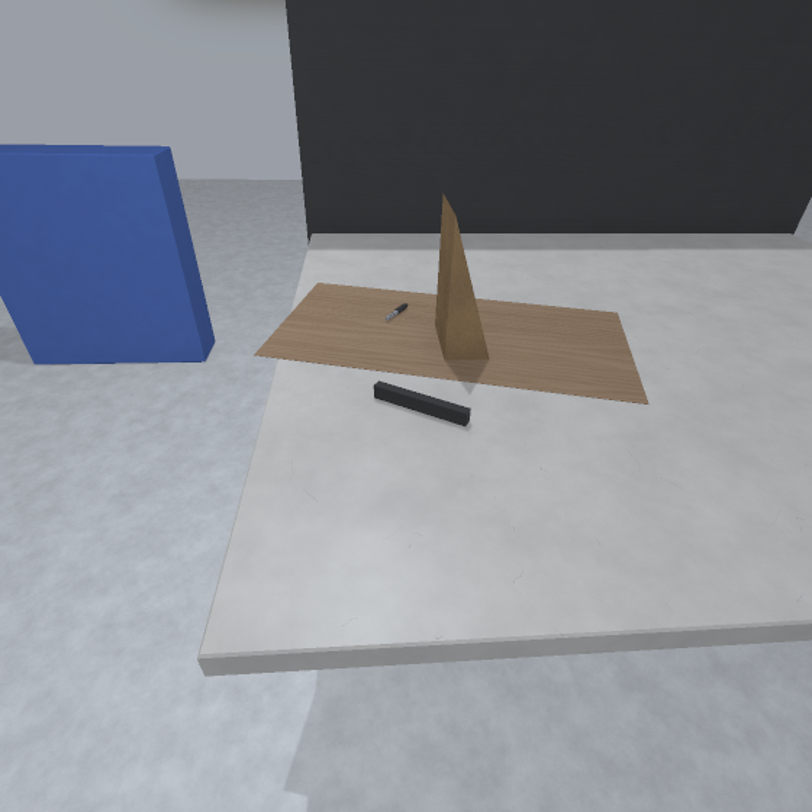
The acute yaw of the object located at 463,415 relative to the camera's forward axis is 64°.
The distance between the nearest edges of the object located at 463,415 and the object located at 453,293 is 4.3 inches.
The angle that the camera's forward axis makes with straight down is 54°.
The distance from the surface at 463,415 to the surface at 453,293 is 6.4 inches.
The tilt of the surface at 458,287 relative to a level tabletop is 90°.
